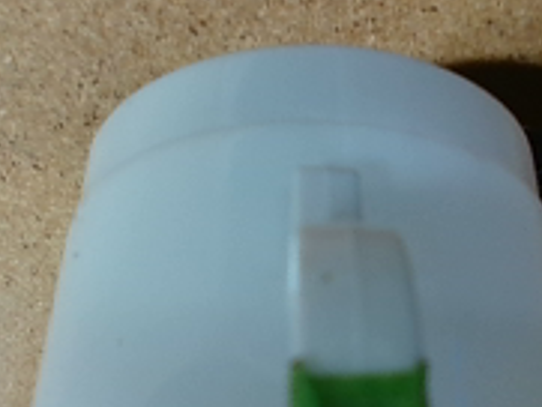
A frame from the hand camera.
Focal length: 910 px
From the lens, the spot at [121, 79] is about 27.7 cm away.
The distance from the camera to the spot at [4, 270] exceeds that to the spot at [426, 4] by 8.7 cm.
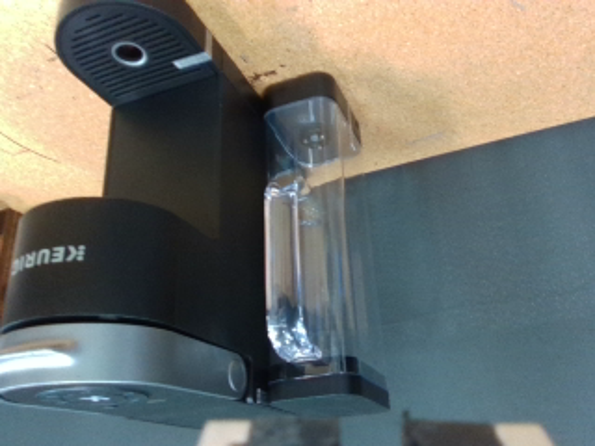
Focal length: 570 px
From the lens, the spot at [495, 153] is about 67.8 cm away.
